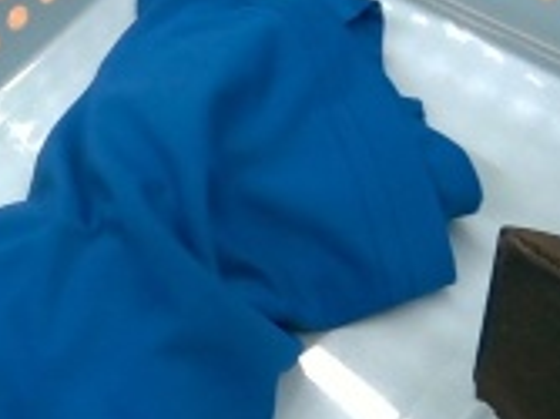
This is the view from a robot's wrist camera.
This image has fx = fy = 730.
distance from camera to the surface at (404, 397), in centimetres? No need to be exact. Digits only. Answer: 21
distance from camera to the surface at (544, 112), in centimetres? No need to be exact. Digits only. Answer: 25
distance from camera to the surface at (343, 219), in centimetres? No need to be exact. Digits only. Answer: 21
